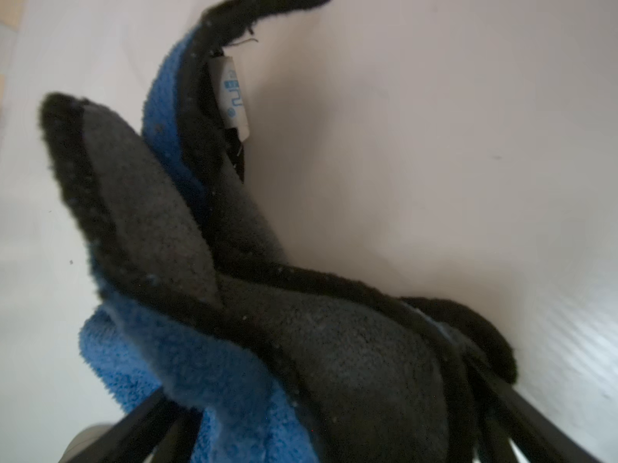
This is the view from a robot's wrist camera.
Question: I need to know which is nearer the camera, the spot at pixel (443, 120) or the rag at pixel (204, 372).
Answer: the rag at pixel (204, 372)

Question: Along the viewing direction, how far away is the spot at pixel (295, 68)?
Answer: roughly 125 millimeters

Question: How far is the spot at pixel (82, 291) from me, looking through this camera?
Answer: roughly 227 millimeters

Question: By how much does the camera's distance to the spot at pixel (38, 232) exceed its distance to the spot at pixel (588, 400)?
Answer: roughly 175 millimeters

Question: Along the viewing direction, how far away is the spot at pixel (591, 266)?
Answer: roughly 80 millimeters

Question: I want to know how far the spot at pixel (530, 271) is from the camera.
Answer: roughly 88 millimeters

